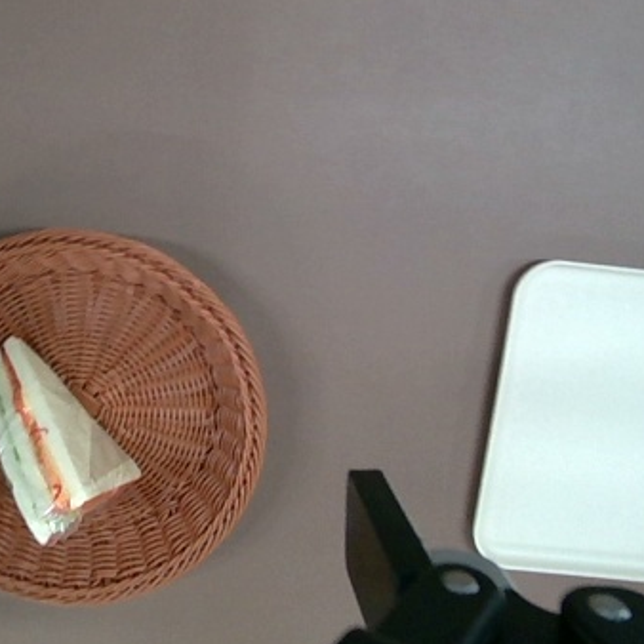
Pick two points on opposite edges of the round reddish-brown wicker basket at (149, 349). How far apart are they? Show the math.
Real size ≈ 29.1 cm
Edge pixels: (70, 231), (70, 603)
Size in pixels = 603 - 231 = 372 px
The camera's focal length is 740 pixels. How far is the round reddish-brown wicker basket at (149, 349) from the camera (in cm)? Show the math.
Distance = focal length * real size / size in pixels = 740 * 29.1 / 372 = 57.9 cm
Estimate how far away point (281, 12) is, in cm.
56.7
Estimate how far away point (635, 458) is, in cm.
61.2
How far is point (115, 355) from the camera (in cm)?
58.0
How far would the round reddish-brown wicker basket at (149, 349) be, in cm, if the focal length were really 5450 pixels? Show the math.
Distance = focal length * real size / size in pixels = 5450 * 29.1 / 372 = 426.3 cm
